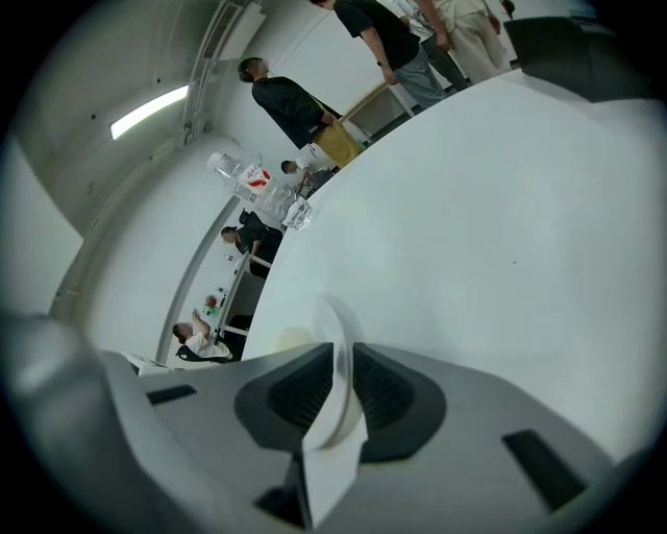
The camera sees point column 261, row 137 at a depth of 252 cm.
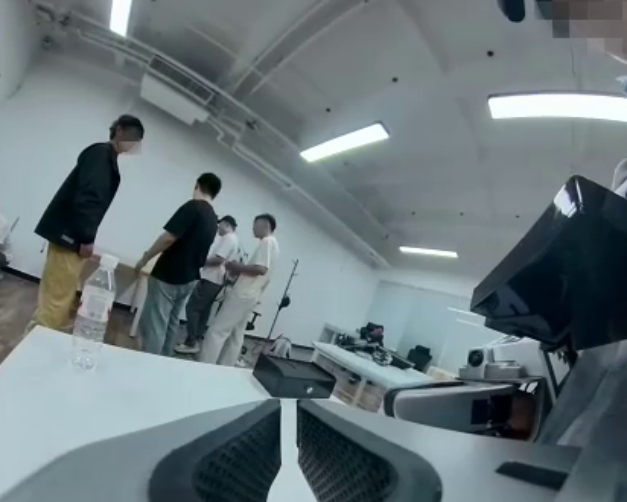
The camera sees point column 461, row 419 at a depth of 13 cm.
